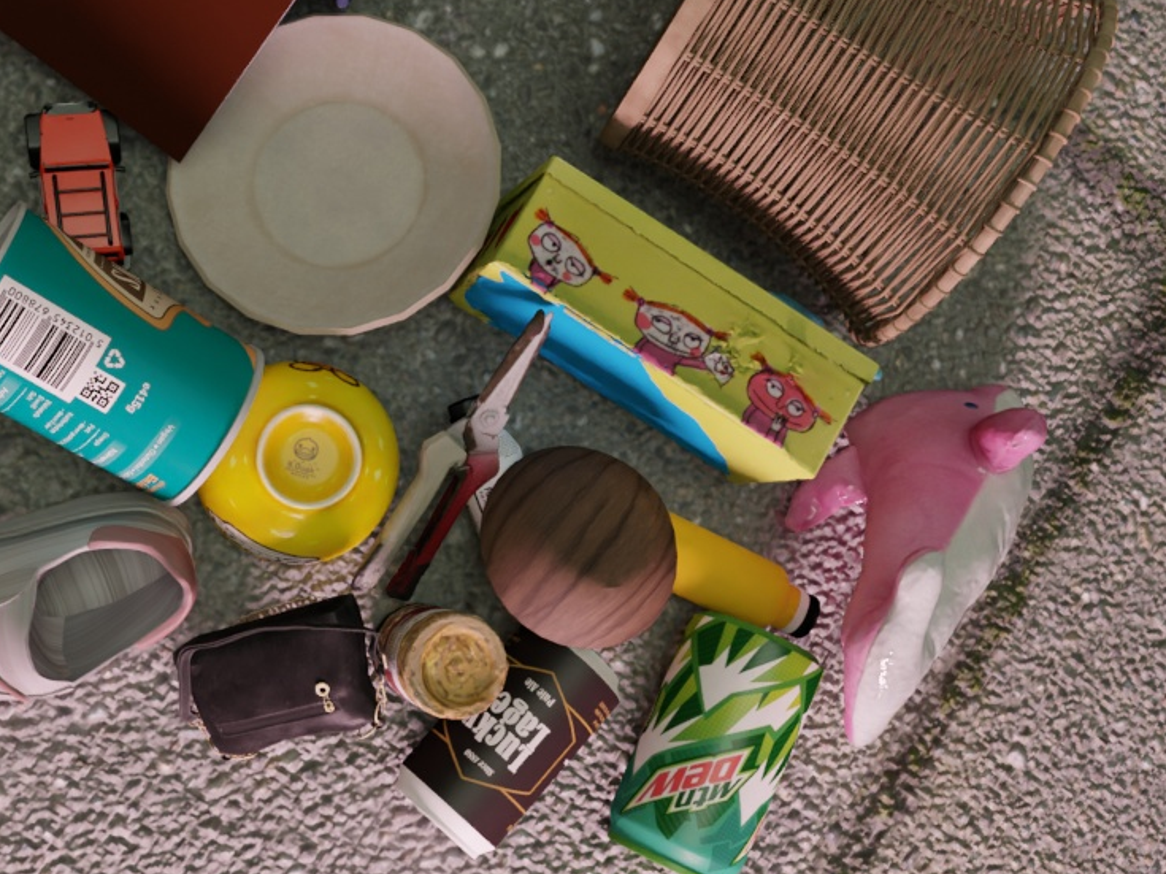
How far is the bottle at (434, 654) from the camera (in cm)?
80.2
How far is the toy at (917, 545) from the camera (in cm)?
85.9
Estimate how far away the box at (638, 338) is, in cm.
83.3
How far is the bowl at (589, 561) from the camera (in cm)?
81.0
